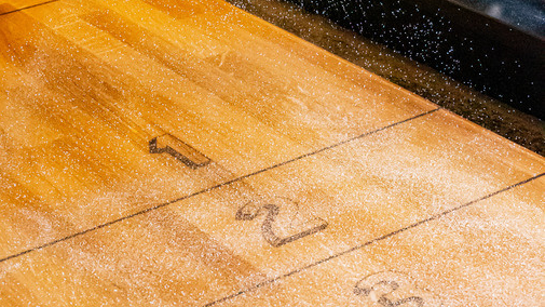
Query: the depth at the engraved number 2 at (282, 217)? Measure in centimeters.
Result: 124.4 cm or so.
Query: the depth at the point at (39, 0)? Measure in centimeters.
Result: 157.8 cm or so.
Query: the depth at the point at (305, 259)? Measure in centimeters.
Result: 120.1 cm or so.
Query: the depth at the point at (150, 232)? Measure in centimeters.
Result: 123.5 cm or so.
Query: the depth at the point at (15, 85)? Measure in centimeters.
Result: 142.5 cm or so.
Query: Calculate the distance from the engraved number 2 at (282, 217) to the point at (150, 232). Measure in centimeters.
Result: It comes to 9.2 cm.
